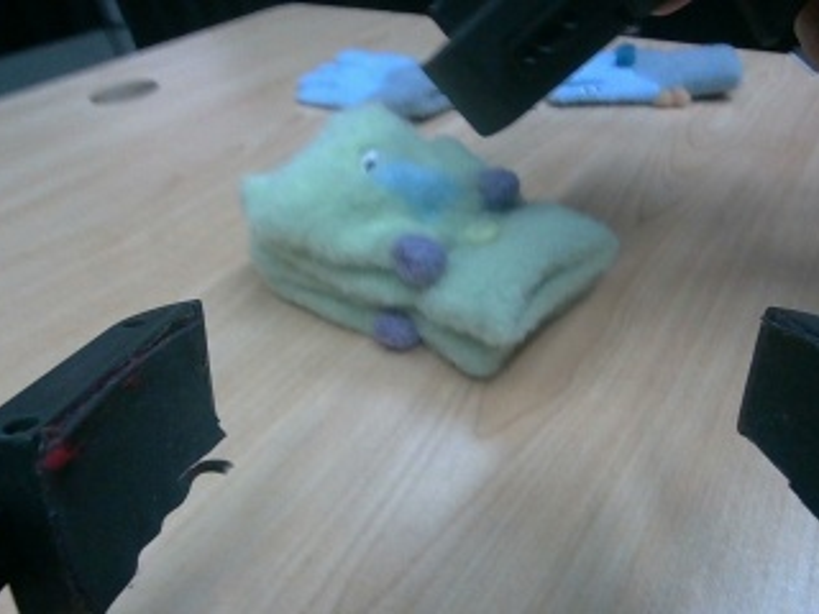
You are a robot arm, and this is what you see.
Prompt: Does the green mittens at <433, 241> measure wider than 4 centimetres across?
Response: Yes.

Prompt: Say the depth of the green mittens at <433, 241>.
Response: 16.4 centimetres.

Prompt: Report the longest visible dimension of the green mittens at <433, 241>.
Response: 10.4 centimetres.

